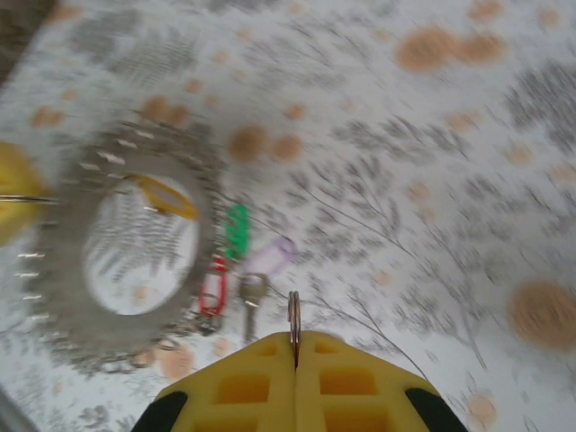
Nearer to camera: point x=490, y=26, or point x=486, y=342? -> point x=486, y=342
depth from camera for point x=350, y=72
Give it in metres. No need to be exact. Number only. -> 0.31
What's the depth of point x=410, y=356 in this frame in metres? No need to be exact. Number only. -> 0.22
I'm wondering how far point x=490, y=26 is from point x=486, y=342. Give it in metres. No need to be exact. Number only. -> 0.24
